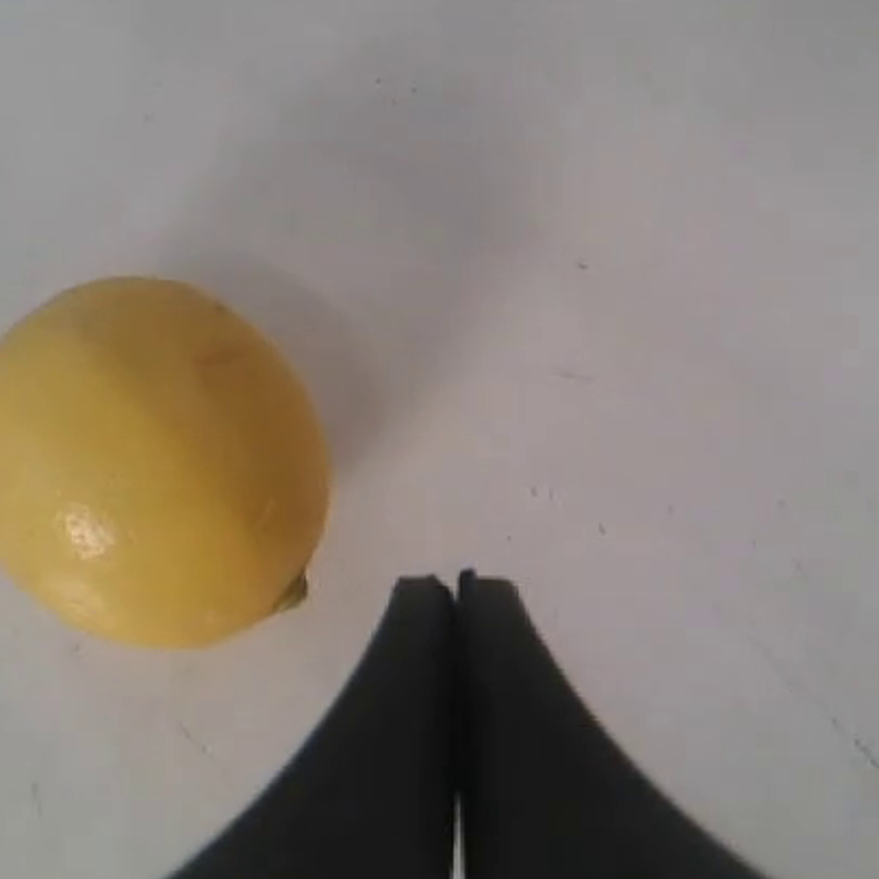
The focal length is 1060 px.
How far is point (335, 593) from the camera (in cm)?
21.4
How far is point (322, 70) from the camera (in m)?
0.261
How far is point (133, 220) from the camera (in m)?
0.241
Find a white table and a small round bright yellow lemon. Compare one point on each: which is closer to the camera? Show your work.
White table: at (791, 226), depth ≈ 25.5 cm
Small round bright yellow lemon: at (142, 456), depth ≈ 16.1 cm
Compare the depths: 16.1 < 25.5
Answer: small round bright yellow lemon
